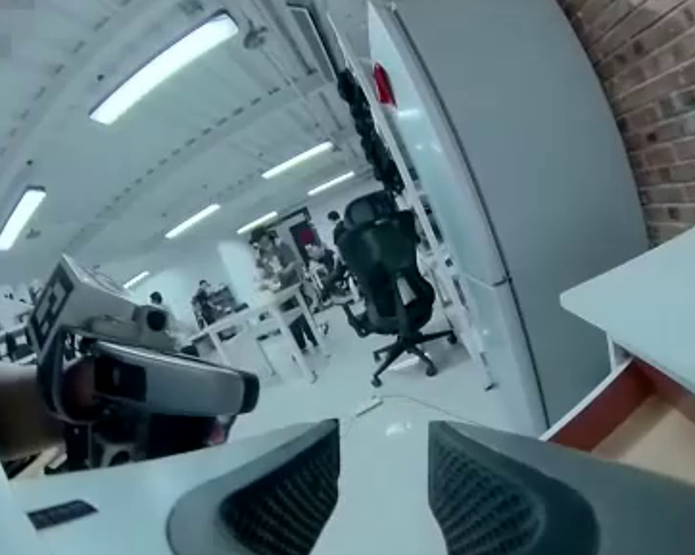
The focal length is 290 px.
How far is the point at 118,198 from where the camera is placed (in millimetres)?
3488

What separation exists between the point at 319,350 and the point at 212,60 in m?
3.001

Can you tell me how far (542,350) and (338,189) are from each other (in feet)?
11.272

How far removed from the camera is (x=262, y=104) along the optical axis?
10.060ft

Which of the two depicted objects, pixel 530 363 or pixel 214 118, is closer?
pixel 530 363

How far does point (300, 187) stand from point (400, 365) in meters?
2.774

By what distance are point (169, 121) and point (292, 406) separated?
10.094 ft

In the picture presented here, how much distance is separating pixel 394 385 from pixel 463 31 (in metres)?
1.823

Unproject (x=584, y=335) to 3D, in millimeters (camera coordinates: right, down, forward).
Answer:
(733, 183, 719)

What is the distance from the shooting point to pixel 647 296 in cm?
25.2

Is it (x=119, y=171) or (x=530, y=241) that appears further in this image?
(x=119, y=171)

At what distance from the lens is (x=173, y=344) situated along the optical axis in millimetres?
222

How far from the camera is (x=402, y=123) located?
100.4 centimetres

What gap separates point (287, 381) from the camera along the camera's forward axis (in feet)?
8.571

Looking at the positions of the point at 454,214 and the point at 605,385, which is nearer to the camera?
the point at 605,385

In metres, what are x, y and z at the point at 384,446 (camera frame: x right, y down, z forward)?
(0.172, 0.841, 1.307)

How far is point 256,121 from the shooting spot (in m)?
3.140

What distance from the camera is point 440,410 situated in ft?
4.534

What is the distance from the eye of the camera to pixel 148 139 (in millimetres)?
2752

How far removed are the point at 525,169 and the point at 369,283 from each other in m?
1.146

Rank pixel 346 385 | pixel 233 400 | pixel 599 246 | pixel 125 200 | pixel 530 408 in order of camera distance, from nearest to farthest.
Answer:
pixel 233 400 → pixel 599 246 → pixel 530 408 → pixel 346 385 → pixel 125 200

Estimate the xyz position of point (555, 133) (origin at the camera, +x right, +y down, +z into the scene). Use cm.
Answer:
(56.5, -40.3, 62.7)

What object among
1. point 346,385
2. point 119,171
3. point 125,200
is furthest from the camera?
point 125,200
